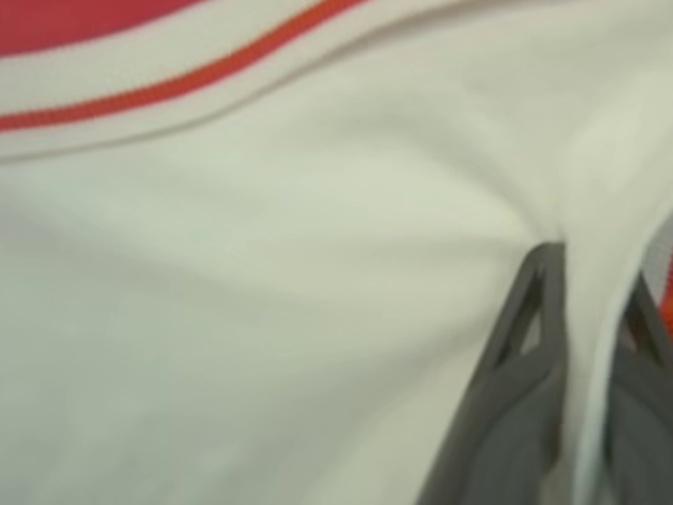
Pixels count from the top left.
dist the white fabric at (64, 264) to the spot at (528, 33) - 0.077 metres.
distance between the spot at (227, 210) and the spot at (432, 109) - 0.034 metres.
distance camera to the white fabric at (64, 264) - 0.120 metres.
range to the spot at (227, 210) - 0.112 metres.
